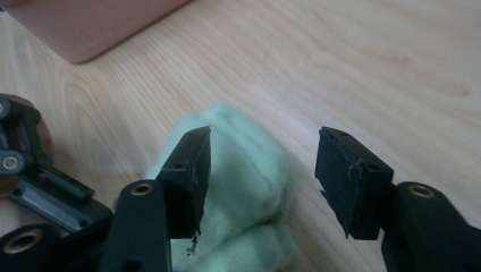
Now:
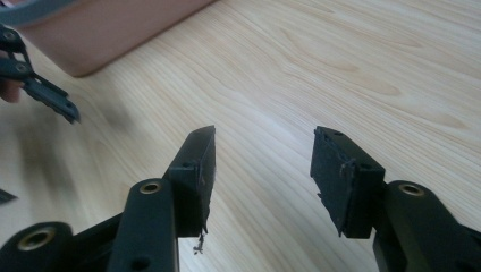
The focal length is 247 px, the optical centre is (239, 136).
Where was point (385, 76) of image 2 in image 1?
[447, 70]
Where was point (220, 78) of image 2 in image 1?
[237, 69]
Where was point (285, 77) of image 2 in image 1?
[316, 69]
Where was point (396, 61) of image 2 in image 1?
[463, 51]
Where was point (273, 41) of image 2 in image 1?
[302, 24]
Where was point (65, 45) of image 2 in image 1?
[59, 27]
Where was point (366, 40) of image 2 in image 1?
[421, 23]
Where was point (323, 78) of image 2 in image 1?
[365, 72]
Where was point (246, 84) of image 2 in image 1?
[268, 76]
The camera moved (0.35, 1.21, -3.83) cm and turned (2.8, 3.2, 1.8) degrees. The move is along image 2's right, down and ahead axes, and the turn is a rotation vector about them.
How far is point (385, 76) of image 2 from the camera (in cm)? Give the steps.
In image 1: (447, 70)
Lens distortion: small
Corrected for the turn = (447, 70) rotated by (-2.8, -3.2, -1.8) degrees = (420, 79)
Parallax in x = 420 − 385 = 35 px
Pixels from centre = 420 − 239 = 181 px
Depth = (focal length × move right − pixels from centre × move ahead) ÷ parallax = (247 × 0.35 − 181 × (-3.83)) ÷ 35 = (86.45 − (-693.23)) ÷ 35 = 779.68 ÷ 35 = 22.3 cm
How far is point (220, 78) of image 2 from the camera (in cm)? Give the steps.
In image 1: (237, 69)
Lens distortion: small
Corrected for the turn = (237, 69) rotated by (-2.8, -3.2, -1.8) degrees = (221, 82)
Parallax in y = 82 − 78 = 4 px, too small to triangulate
Estimated depth ≈ 24.9 cm
